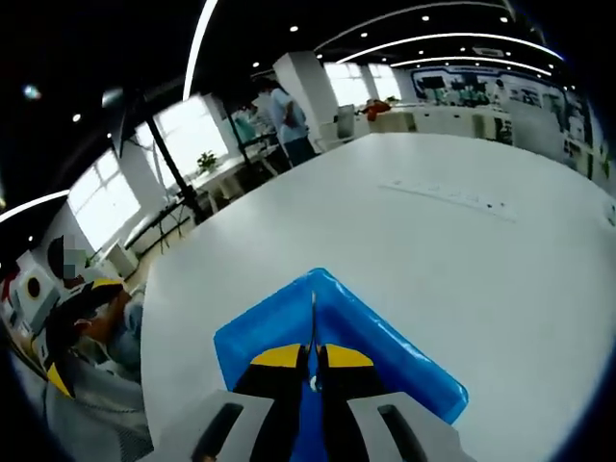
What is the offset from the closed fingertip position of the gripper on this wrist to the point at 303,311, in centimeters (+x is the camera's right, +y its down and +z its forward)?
(-1.1, 0.3, 7.0)

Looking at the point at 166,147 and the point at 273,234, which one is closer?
the point at 273,234

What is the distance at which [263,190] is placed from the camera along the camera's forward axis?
0.649 m

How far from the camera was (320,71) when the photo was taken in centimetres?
290.8

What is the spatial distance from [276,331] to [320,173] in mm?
509

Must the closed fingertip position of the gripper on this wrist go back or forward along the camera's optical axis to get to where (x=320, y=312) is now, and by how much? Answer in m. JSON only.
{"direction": "forward", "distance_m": 0.077}

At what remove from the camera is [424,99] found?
140.27 inches

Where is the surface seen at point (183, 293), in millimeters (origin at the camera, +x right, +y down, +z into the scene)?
(-242, 89, 325)

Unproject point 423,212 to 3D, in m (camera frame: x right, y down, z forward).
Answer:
(0.181, -0.054, 0.286)

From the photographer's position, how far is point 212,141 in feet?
11.256

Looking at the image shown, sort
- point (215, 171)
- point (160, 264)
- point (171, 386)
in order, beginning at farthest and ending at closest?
point (215, 171)
point (160, 264)
point (171, 386)

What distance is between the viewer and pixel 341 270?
0.250 m

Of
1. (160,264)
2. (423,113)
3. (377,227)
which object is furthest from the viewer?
(423,113)

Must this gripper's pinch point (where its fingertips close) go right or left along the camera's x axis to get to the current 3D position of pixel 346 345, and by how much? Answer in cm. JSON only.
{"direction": "right", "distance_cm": 2.8}

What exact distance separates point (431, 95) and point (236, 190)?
198.65 inches

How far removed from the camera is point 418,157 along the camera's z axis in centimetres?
48.1

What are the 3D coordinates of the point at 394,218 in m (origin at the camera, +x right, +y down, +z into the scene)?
(0.131, -0.044, 0.299)

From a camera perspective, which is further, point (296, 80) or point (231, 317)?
point (296, 80)

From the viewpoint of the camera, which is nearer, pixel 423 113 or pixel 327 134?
pixel 423 113

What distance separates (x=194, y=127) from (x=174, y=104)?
759mm

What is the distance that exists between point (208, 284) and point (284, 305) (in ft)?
0.677

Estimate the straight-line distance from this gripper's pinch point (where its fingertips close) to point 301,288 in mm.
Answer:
66

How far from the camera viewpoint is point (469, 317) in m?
0.141

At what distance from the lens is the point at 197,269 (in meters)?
0.378

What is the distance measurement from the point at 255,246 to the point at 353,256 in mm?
190

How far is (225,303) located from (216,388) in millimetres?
128

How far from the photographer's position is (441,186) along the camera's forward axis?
32.9cm
